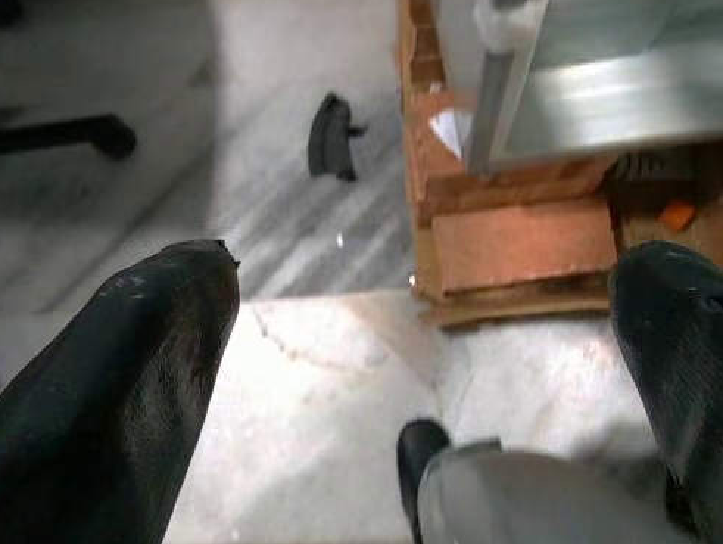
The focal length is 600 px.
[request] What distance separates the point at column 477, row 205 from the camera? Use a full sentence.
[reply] The camera sees the point at column 477, row 205 at a depth of 25.3 inches.
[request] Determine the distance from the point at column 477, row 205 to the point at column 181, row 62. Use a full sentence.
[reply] A straight line from the point at column 477, row 205 to the point at column 181, row 62 would be 18.7 inches long.
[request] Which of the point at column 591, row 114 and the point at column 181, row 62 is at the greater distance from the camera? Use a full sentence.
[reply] Of the point at column 591, row 114 and the point at column 181, row 62, the one with the larger depth is the point at column 181, row 62.
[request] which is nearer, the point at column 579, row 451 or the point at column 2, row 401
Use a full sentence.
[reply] Between the point at column 2, row 401 and the point at column 579, row 451, the nearer to the camera turns out to be the point at column 2, row 401.
